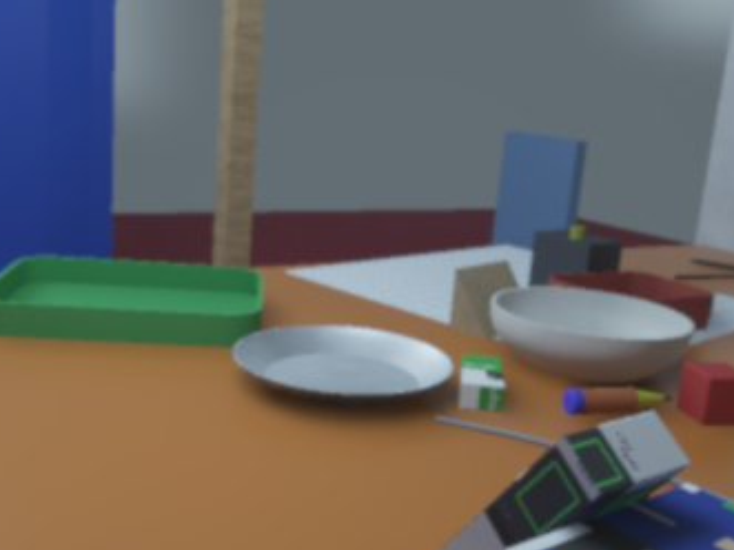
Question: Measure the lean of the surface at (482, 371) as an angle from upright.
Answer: Around 90°.

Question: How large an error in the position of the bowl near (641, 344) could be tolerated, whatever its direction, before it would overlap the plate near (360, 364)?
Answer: Around 2.5 inches.

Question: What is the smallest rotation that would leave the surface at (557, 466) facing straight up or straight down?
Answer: Around 90°.

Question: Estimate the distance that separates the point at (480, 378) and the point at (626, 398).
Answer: Around 4.1 inches.

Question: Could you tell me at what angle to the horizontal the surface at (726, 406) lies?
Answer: Around 90°.

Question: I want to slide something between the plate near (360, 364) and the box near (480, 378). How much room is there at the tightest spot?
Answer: Around 0.3 inches.

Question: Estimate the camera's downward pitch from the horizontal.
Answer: Around 12°.

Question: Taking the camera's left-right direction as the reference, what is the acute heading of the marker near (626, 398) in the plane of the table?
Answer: Around 18°.

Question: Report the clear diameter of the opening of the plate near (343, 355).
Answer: Around 6.0 inches.

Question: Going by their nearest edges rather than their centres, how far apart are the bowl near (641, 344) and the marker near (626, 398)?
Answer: Around 1.1 inches.

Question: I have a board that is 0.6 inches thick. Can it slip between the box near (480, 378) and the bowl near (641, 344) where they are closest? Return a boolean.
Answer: True

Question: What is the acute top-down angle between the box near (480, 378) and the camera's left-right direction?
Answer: Around 84°.

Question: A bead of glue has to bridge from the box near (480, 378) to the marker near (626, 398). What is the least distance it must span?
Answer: Around 1.7 inches.

